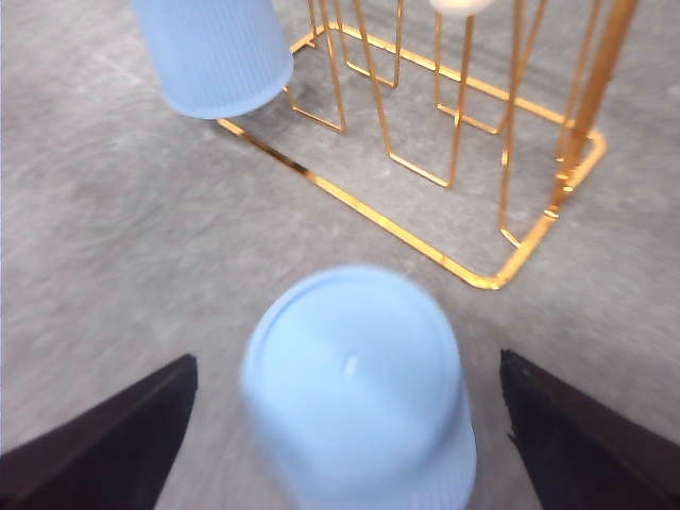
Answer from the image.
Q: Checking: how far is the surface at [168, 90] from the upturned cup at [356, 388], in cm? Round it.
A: 23
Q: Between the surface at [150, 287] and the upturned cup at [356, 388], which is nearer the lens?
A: upturned cup at [356, 388]
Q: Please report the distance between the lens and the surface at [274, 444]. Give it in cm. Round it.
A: 12
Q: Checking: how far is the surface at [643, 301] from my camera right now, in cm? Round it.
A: 23
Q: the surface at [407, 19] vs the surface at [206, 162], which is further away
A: surface at [407, 19]
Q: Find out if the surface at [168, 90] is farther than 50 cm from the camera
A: No.
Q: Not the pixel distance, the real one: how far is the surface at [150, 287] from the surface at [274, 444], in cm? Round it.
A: 18
